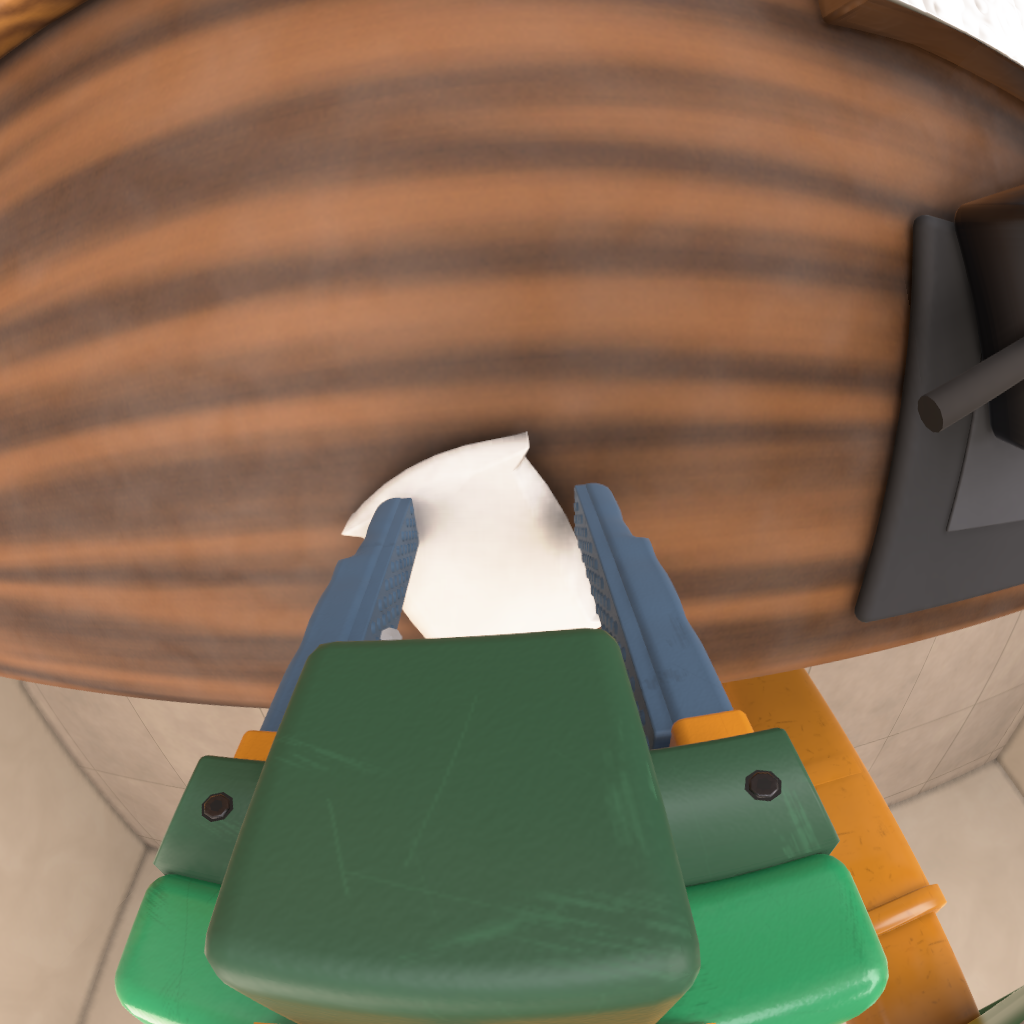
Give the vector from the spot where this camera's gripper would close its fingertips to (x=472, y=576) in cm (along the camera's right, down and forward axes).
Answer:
(-0.8, 2.1, 1.0)

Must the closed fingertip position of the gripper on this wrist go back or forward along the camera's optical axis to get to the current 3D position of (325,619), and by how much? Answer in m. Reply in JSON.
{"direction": "back", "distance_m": 0.062}

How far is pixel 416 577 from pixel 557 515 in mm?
52

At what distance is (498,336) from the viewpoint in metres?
0.161

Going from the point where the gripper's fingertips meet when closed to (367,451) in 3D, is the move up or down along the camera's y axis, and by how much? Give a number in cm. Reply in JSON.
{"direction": "up", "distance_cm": 2.2}

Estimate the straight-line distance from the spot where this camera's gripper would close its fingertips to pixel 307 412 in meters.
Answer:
0.073

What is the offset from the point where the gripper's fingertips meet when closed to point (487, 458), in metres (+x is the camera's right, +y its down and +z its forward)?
(-0.002, -0.017, -0.006)

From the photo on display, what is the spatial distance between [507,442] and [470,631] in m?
0.071

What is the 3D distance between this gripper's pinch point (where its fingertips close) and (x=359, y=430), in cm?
5.4

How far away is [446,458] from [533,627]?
0.226ft

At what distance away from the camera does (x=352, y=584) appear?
4.67 inches

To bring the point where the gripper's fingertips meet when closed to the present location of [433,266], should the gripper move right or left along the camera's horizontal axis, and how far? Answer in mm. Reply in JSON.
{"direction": "left", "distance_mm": 19}

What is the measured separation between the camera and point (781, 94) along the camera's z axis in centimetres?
12.3

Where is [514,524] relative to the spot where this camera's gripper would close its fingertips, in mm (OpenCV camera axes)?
(6, 3, 2)

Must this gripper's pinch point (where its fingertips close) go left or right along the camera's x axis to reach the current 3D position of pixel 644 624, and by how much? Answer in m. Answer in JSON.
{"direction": "right", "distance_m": 0.031}

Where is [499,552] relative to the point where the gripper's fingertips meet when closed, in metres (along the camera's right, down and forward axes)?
(0.001, 0.013, 0.006)

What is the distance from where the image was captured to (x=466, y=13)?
11.3 cm

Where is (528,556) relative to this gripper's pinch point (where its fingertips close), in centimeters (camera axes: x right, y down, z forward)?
(1.1, 1.4, 0.7)

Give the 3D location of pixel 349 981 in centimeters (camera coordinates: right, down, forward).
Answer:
(-0.9, 2.7, 2.1)

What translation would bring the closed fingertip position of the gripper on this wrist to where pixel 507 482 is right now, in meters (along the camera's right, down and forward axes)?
(0.004, -0.010, -0.005)
